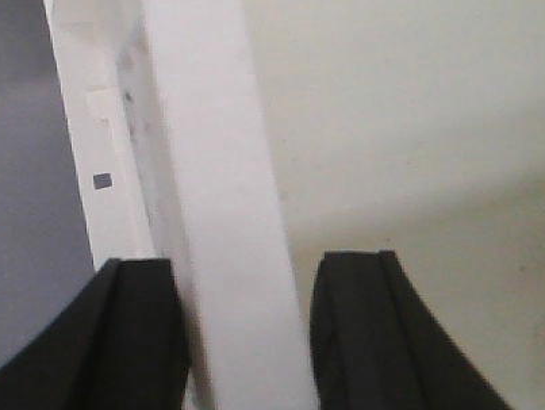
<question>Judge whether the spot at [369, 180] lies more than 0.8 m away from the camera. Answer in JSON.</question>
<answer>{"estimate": false}</answer>
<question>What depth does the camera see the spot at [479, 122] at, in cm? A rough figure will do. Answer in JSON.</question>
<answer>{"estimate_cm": 38}</answer>
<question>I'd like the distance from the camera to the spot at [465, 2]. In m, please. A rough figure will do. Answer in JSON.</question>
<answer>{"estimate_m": 0.37}</answer>
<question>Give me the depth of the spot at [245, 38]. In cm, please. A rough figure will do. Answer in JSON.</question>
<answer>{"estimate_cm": 10}</answer>
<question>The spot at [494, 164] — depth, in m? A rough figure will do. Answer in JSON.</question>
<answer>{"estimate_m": 0.38}</answer>
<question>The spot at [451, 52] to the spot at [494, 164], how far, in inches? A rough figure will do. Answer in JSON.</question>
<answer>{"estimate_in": 3}</answer>
